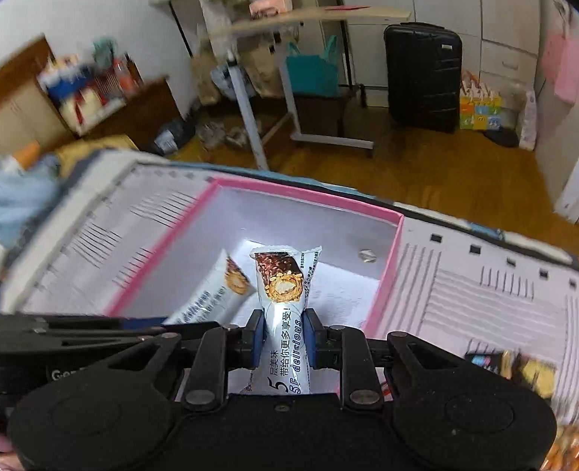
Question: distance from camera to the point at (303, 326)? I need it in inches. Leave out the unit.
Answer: 5.3

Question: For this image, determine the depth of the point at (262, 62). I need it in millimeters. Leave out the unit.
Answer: 1186

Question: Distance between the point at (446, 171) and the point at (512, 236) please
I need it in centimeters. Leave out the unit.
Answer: 83.2

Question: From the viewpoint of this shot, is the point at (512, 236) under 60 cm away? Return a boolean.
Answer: true

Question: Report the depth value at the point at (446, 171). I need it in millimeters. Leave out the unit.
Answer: 1022

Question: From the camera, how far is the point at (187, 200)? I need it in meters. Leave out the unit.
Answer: 0.466

